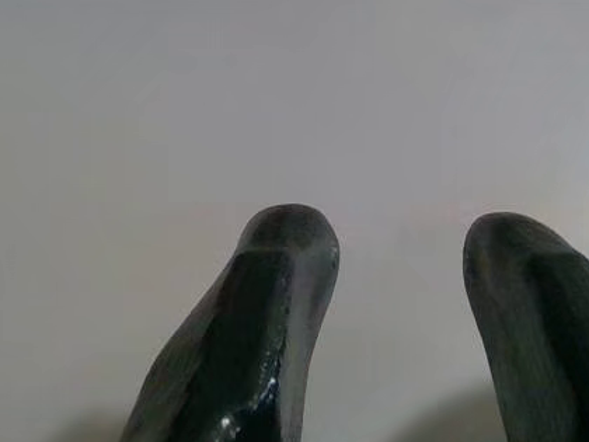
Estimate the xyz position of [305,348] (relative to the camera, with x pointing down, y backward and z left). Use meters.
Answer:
(0.017, -0.078, -0.002)

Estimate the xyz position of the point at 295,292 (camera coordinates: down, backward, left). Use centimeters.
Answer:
(0.9, -7.5, 0.0)

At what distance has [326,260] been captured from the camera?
0.323 ft

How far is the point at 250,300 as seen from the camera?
71mm

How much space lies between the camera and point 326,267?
9.9cm

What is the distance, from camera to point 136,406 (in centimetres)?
6.7

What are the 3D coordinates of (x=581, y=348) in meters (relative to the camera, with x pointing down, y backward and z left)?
(0.014, -0.061, -0.032)

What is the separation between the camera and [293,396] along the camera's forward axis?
72 millimetres

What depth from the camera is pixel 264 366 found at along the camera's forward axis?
0.064 metres

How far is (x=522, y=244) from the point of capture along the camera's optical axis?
8.1 cm

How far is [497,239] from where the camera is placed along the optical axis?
88 millimetres

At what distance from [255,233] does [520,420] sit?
4.7 cm

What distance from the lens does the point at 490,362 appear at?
0.094 metres
